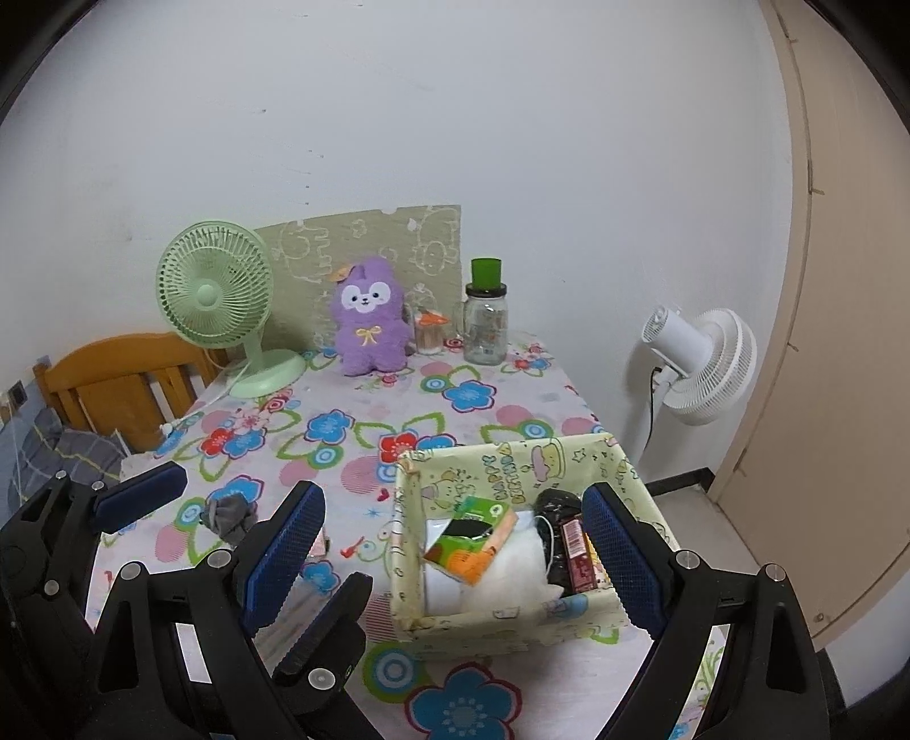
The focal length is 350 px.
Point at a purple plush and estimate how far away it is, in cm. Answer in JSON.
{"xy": [368, 301], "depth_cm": 60.9}
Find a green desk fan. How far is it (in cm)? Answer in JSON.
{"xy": [213, 283], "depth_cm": 42.3}
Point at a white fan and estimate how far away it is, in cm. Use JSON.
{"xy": [709, 356], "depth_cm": 62.0}
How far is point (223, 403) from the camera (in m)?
0.552
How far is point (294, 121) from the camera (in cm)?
48.6
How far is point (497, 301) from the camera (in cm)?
58.9
